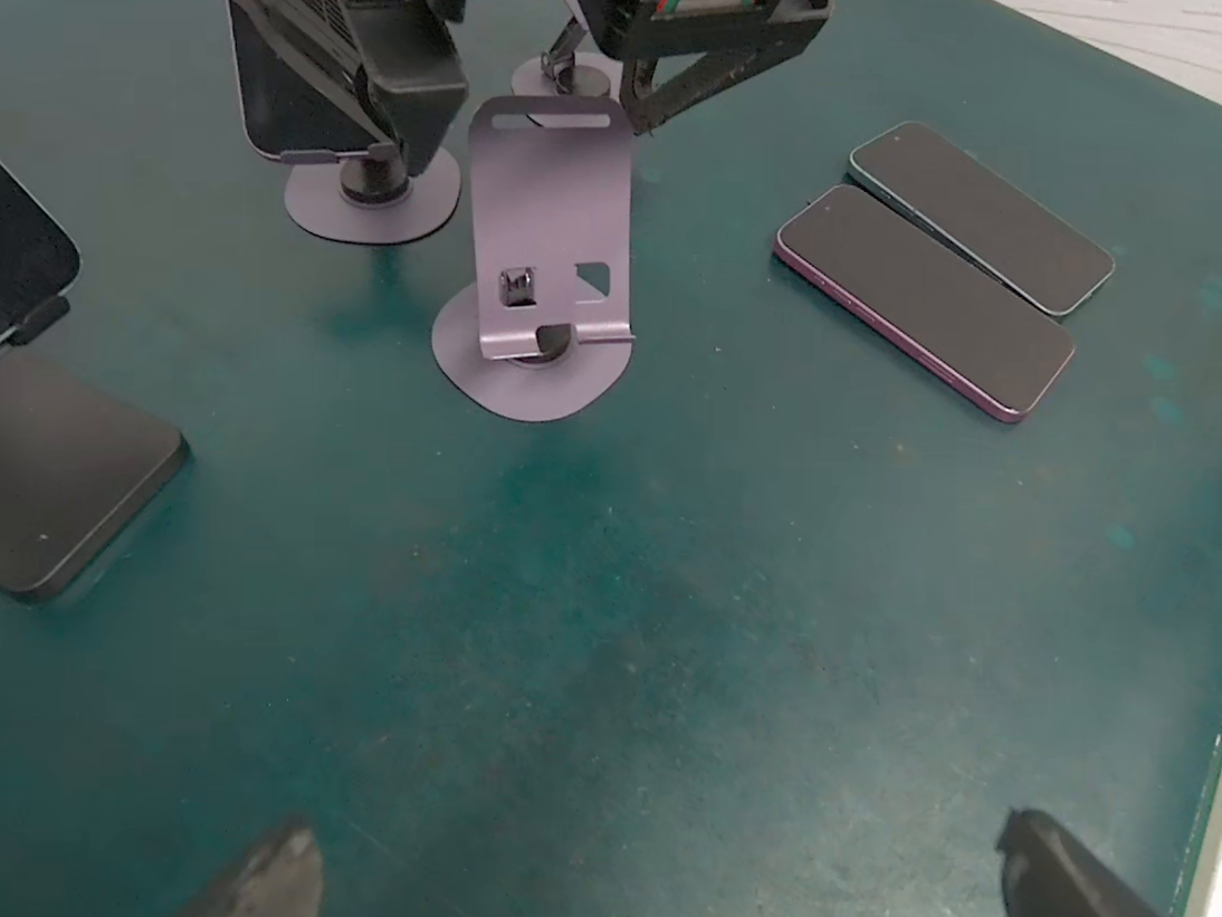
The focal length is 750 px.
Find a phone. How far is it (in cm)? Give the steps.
Location: (884, 270)
Endpoints: (805, 208), (1048, 387)
Span in the image = √((1048 - 805)² + (387 - 208)²) = 302 px
True span ≈ 14.7 cm
Distance from the camera = focal length · true span / span in the image = 750 · 14.7 / 302 = 36.5 cm
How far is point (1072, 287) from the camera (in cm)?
39.6
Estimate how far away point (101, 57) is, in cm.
41.3
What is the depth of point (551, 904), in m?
0.215
